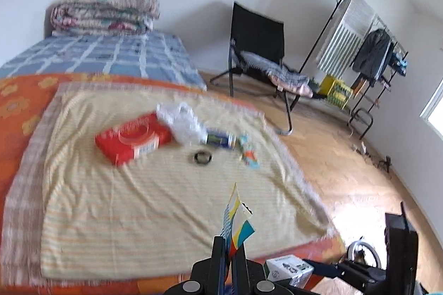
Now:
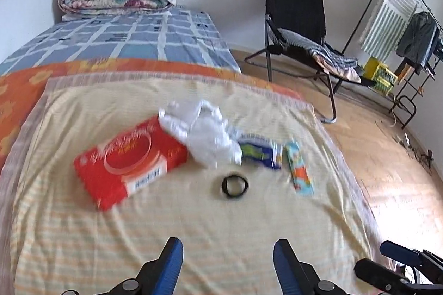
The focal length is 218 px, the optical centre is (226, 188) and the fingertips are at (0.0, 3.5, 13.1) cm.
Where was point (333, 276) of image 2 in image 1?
[279, 220]
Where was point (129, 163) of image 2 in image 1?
[135, 138]
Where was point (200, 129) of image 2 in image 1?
[181, 119]
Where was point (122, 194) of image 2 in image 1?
[131, 156]
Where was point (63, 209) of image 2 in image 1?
[88, 165]
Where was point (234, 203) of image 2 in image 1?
[202, 167]
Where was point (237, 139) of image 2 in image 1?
[204, 129]
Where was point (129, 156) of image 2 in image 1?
[135, 134]
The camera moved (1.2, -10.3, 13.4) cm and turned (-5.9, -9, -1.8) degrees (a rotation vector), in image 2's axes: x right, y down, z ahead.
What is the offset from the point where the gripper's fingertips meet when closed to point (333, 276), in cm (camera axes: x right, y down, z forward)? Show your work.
Same point in image 1: (279, 220)
Lens distortion: too large to triangulate
Depth by eye ≈ 26.7 cm
Right of the camera ≈ 15.4 cm
Down from the camera ≈ 12.6 cm
Offset = (right, down, depth) - fingertips = (15.4, 12.6, 26.7) - (0.0, 3.5, 13.1) = (15.4, 9.1, 13.6) cm
Would closing now pinch that exact spot? no
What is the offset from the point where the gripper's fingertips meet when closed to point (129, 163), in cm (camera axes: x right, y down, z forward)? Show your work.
Same point in image 1: (135, 138)
Lens distortion: too large to triangulate
Depth by eye ≈ 23.7 cm
Right of the camera ≈ -11.5 cm
Down from the camera ≈ -2.9 cm
Offset = (right, down, depth) - fingertips = (-11.5, -2.9, 23.7) - (0.0, 3.5, 13.1) = (-11.5, -6.4, 10.6) cm
Would closing now pinch that exact spot? no
